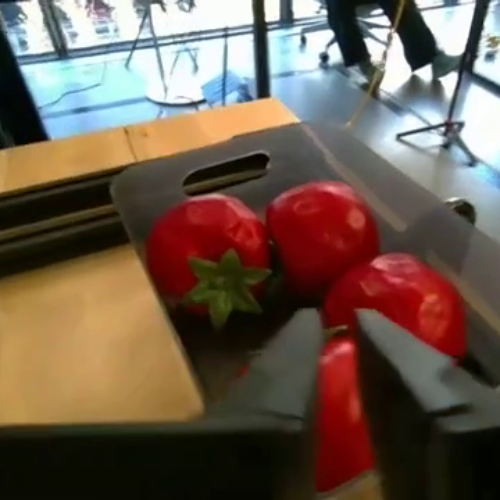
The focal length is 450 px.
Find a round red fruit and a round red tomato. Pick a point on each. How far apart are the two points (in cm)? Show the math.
Round red fruit: pixel (206, 240), depth ≈ 22.8 cm
Round red tomato: pixel (320, 221), depth ≈ 23.4 cm
Offset in the image plane ≈ 5.9 cm
Depth offset = 23.4 - 22.8 = 0.6 cm
Straight-line distance = sqrt(offset in the image plane^2 + depth offset^2) = sqrt(5.9^2 + 0.6^2) = 5.9 cm
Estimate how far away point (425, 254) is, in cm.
23.8
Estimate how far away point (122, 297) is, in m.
0.284
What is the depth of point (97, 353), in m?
0.252
